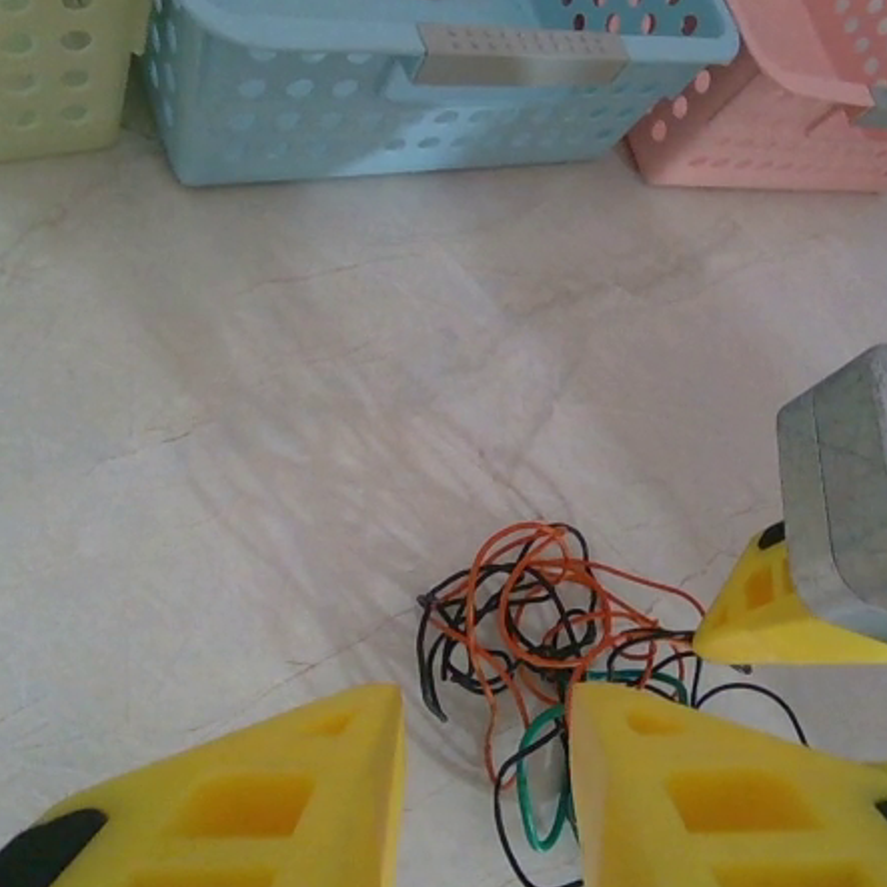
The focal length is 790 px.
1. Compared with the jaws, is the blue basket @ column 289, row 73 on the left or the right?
left
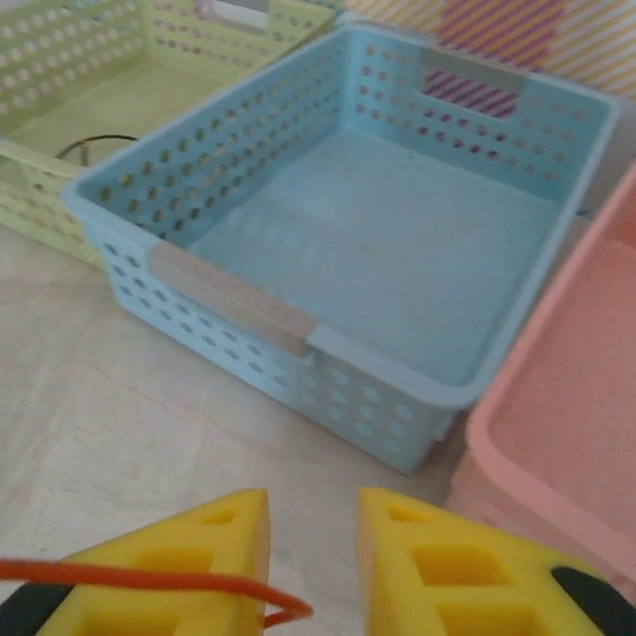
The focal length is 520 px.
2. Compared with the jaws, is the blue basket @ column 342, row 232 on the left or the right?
right
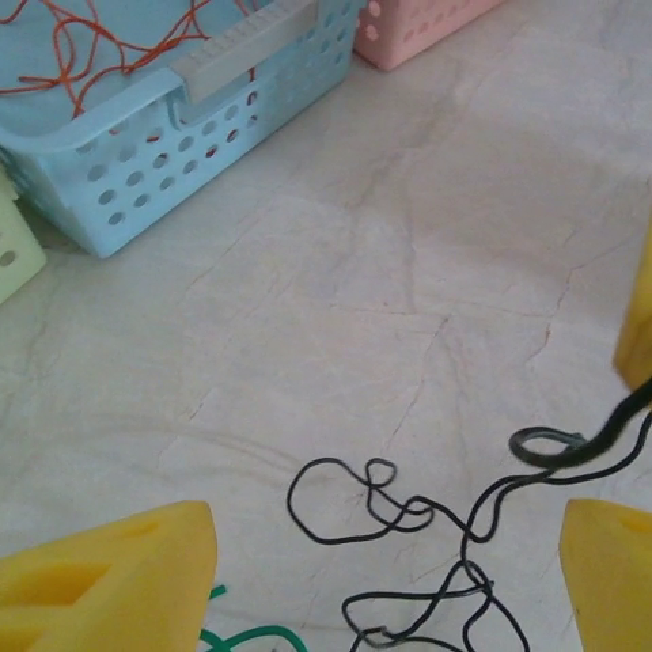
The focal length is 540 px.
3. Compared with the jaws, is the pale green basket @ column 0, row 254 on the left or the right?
left
